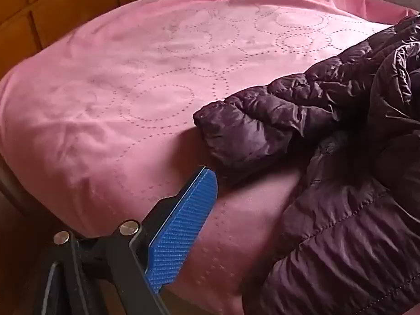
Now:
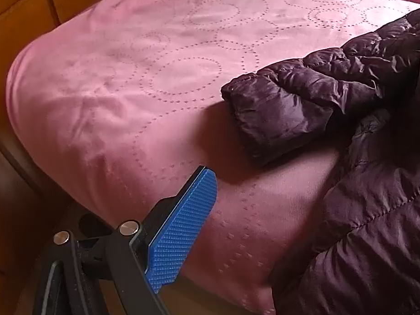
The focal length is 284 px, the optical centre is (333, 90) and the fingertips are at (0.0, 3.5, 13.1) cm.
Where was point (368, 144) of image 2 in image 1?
[324, 164]
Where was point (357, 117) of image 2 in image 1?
[318, 139]
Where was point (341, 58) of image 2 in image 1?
[302, 83]
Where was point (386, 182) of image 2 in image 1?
[334, 198]
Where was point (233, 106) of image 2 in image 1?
[203, 132]
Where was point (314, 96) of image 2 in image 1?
[275, 122]
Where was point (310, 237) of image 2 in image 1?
[272, 248]
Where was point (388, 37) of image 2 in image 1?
[348, 61]
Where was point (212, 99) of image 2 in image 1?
[185, 125]
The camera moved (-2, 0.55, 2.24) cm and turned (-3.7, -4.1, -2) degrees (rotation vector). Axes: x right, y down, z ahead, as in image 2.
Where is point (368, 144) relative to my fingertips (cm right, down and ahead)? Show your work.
Same point in image 1: (324, 164)
Lens distortion: small
Corrected for the turn = (324, 164) rotated by (3.7, 4.1, 2) degrees = (342, 145)
Disparity in x = 342 − 368 = -26 px
Pixels from centre = 342 − 333 = 9 px
Depth = (focal length × move right − pixels from centre × move ahead) / disparity = (284 × (-2) − 9 × 2.24) / (-26) = (-568 − 20.16) / (-26) = -588.16 / (-26) = 22.6 cm
Right of the camera = (x − centre x) × depth / focal length = (368 − 333) × 22.6 / 284 = 2.8 cm
Down from the camera = (y − centre y) × depth / focal length = (144 − 90) × 22.6 / 284 = 4.3 cm
From the fingertips = (right, down, depth) − fingertips = (2.8, 4.3, 22.6) − (0.0, 3.5, 13.1) = (2.8, 0.8, 9.5) cm
Between the fingers? no
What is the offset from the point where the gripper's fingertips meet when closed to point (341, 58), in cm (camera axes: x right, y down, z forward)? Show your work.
Same point in image 1: (302, 83)
Lens distortion: small
Corrected for the turn = (302, 83) rotated by (3.7, 4.1, 2) degrees = (323, 64)
Disparity in x = 323 − 341 = -18 px
Pixels from centre = 323 − 333 = -10 px
Depth = (focal length × move right − pixels from centre × move ahead) / disparity = (284 × (-2) − (-10) × 2.24) / (-18) = (-568 − (-22.4)) / (-18) = -545.6 / (-18) = 30.3 cm
Right of the camera = (x − centre x) × depth / focal length = (341 − 333) × 30.3 / 284 = 0.9 cm
Down from the camera = (y − centre y) × depth / focal length = (58 − 90) × 30.3 / 284 = -3.4 cm
From the fingertips = (right, down, depth) − fingertips = (0.9, -3.4, 30.3) − (0.0, 3.5, 13.1) = (0.9, -6.9, 17.2) cm
Between the fingers? no
